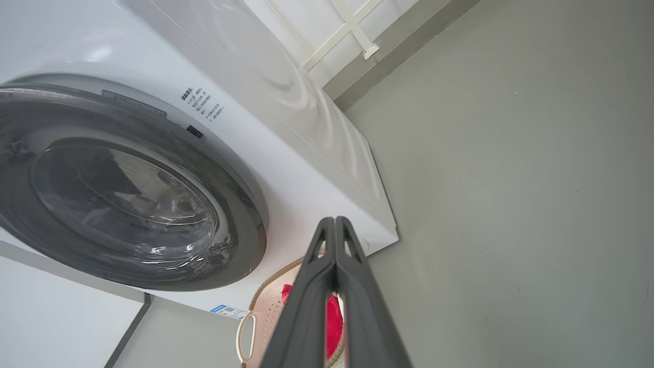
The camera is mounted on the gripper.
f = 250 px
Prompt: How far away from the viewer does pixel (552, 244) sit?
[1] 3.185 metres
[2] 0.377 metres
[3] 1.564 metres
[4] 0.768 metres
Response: 2

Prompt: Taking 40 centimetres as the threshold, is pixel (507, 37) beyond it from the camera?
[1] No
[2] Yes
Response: 2

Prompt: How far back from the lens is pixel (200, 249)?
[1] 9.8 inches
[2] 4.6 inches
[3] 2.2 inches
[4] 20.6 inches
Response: 4

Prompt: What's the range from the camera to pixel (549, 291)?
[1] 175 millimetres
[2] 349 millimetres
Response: 2

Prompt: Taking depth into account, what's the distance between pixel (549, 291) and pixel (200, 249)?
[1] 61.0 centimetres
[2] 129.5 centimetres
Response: 1

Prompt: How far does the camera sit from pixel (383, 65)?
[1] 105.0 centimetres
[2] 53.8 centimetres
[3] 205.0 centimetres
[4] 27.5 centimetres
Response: 1

